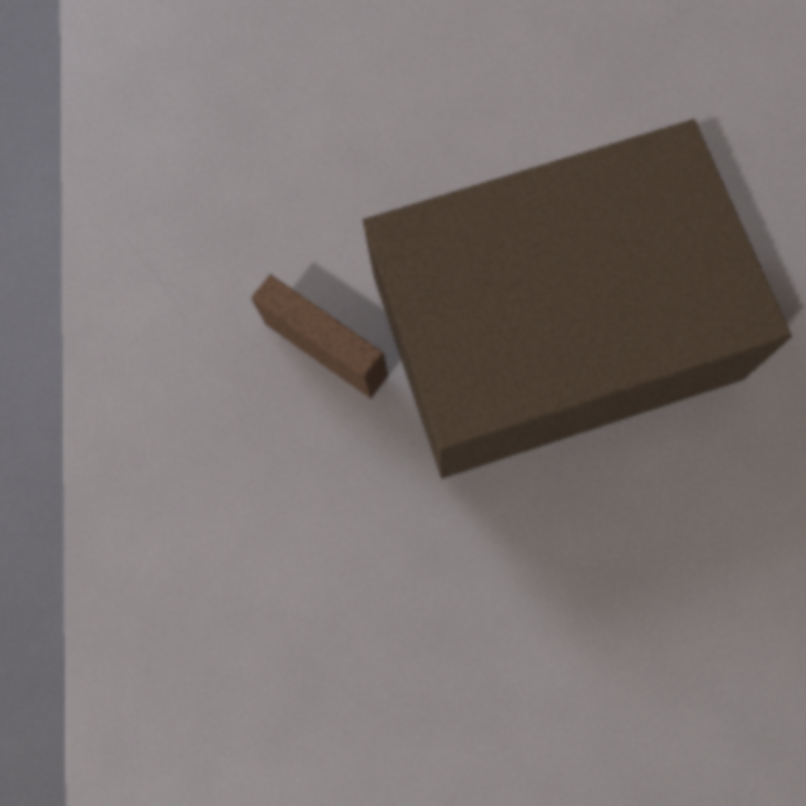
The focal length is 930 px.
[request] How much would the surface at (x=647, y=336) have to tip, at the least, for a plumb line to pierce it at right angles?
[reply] 0 deg
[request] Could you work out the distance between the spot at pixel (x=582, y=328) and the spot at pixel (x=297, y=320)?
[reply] 108 mm
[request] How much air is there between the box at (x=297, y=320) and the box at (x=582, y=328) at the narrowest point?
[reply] 7 mm
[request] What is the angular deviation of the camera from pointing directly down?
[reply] 15 deg
